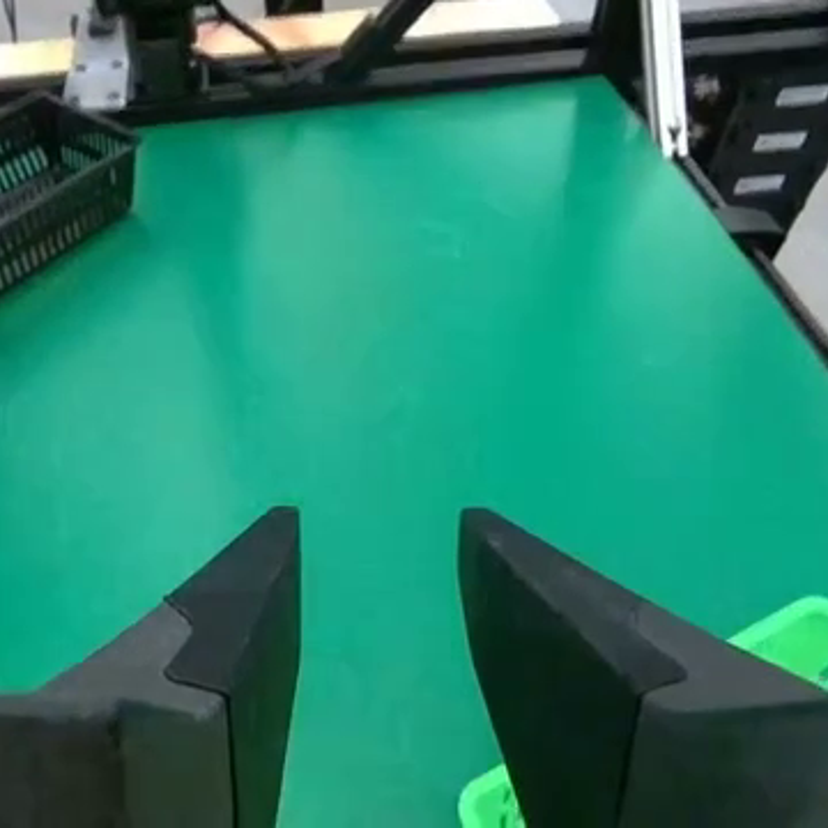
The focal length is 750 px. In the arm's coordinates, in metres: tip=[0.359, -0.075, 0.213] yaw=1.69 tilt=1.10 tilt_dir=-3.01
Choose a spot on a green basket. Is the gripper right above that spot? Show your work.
Green basket: pixel (806, 640)
Spot straight below the gripper: below the picture
Gap right in the picture ≈ 0.160 m
Gap up in the picture ≈ 0.059 m
Picture right, in the arm's axes = (cos(yaw), sin(yaw)) = (cos(1.69), sin(1.69)) = (-0.119, 0.993)
Picture up, in the arm's axes = (-sin(yaw), cos(yaw)) = (-0.993, -0.119)
Move = gap right · picture right + gap up · picture up = 0.160 · (-0.119, 0.993) + 0.059 · (-0.993, -0.119) = (-0.078, 0.152) m
Goal = tip + move = (0.359, -0.075) + (-0.078, 0.152) = (0.281, 0.077) m
Length of the move = √((-0.078)² + 0.152²) = 0.171 m
Lined up (within 0.02 m)? 0.171 ≥ 0.02, so no
